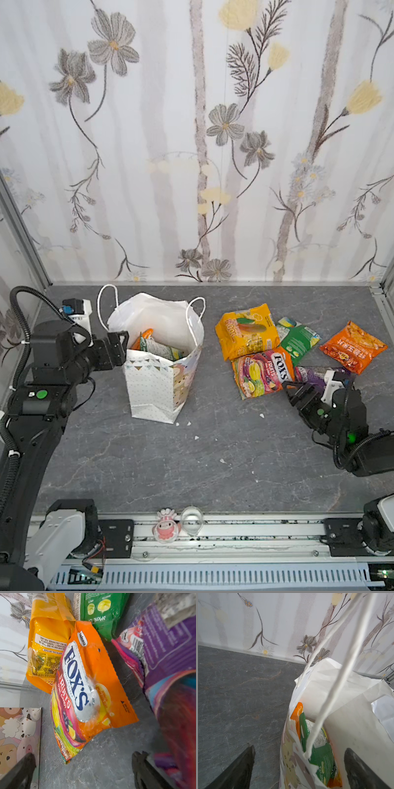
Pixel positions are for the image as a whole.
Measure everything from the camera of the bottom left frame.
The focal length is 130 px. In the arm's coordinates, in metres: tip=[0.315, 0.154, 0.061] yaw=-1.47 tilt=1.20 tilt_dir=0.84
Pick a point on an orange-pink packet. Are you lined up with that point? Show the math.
Orange-pink packet: at (84, 688)
Where the gripper would land, going straight down: (127, 753)
Gap right in the picture ≈ 0.001 m
Gap up in the picture ≈ 0.052 m
Picture right, in the arm's axes = (cos(yaw), sin(yaw)) = (cos(-1.47), sin(-1.47)) = (0.101, -0.995)
Picture up, in the arm's axes = (-sin(yaw), cos(yaw)) = (0.995, 0.101)
Move = gap right * picture right + gap up * picture up = 0.001 * (0.101, -0.995) + 0.052 * (0.995, 0.101) = (0.052, 0.004) m
New position = tip + move = (0.315, 0.154) + (0.052, 0.004) = (0.367, 0.158) m
Distance to move = sqrt(0.052^2 + 0.004^2) = 0.052 m
Lined up (within 0.02 m)? 0.052 >= 0.02, so no
